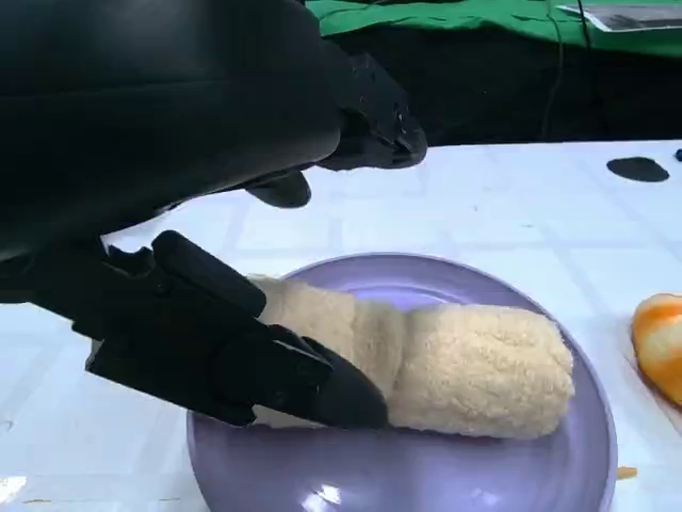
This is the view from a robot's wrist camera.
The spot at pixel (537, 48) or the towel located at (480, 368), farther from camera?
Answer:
Farther: the spot at pixel (537, 48)
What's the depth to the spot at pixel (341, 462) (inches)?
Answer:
Looks like 7.8 in.
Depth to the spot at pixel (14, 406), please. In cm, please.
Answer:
Around 23.2 cm.
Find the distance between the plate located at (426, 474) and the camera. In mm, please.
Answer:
I'd say 192 mm.
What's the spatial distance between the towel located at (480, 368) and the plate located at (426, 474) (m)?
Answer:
0.057 m
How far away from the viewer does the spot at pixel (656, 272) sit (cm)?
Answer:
30.6 cm or so.
